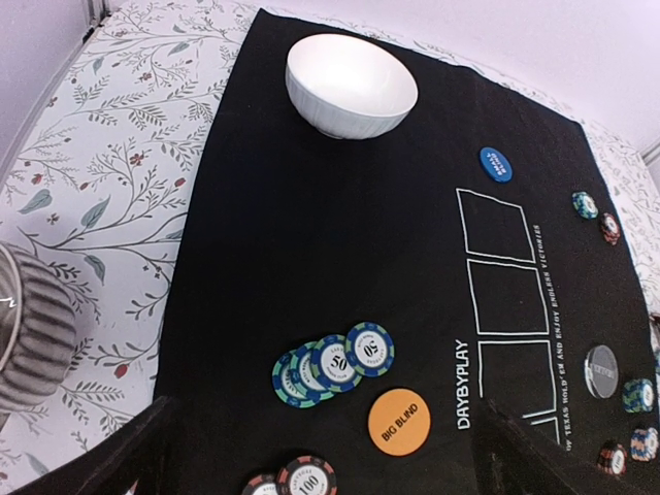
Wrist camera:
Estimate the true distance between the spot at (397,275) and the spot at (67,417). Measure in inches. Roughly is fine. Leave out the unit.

10

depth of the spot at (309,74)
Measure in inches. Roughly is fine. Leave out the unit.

12

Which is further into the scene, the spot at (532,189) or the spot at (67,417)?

spot at (532,189)

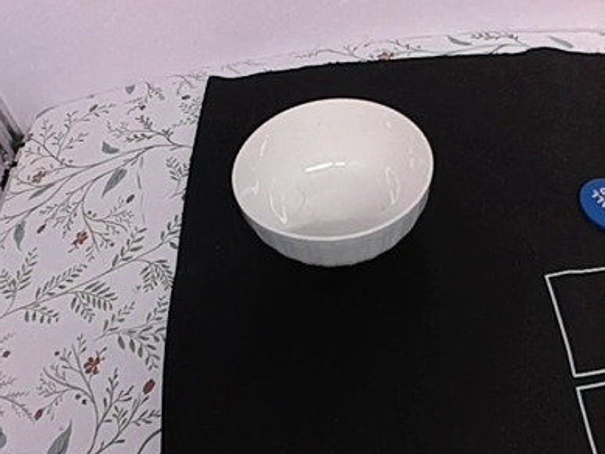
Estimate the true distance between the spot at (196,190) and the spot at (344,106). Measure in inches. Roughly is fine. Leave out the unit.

5

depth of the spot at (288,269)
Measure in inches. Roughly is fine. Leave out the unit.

14

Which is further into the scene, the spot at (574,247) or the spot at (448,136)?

spot at (448,136)

